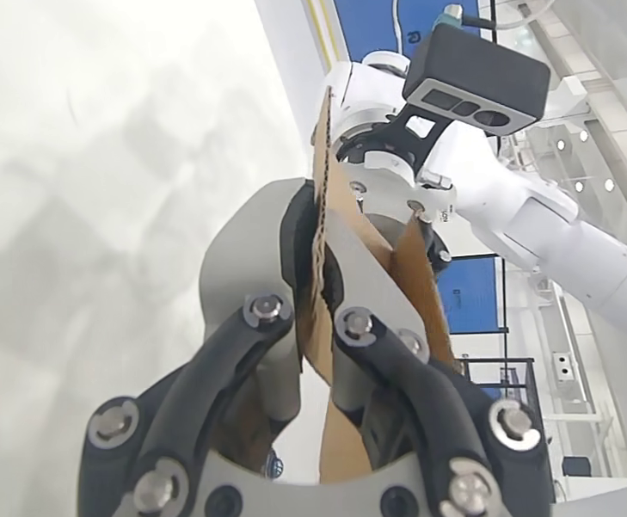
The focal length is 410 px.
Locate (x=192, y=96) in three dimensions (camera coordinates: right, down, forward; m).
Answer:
(-0.107, -0.142, 0.351)

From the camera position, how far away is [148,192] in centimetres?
29.8

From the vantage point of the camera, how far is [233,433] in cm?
8.2

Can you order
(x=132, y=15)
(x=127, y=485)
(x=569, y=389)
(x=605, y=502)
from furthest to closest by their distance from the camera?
(x=569, y=389), (x=605, y=502), (x=132, y=15), (x=127, y=485)

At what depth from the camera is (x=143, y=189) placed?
11.52 inches

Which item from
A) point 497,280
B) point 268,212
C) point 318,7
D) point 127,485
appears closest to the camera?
point 127,485

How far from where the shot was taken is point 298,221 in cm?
11.9

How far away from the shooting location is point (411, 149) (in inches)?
11.31

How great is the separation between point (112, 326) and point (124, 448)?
21.6 centimetres

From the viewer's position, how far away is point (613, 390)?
5.10 m

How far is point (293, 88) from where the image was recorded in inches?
87.93

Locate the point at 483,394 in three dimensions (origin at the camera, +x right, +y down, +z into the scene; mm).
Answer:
(33, 26, 81)

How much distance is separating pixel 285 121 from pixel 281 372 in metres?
0.51

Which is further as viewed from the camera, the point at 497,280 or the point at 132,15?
the point at 497,280

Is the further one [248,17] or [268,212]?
[248,17]

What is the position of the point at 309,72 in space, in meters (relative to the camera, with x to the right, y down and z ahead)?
(-0.028, -1.160, 2.476)

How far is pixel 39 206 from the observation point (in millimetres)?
216

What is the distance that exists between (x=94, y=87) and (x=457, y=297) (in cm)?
443.9

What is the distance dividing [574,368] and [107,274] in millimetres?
5973

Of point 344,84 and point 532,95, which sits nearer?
point 532,95

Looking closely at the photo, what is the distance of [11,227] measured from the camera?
0.20 m

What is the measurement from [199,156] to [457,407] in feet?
1.10

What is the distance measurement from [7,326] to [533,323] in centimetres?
584.7
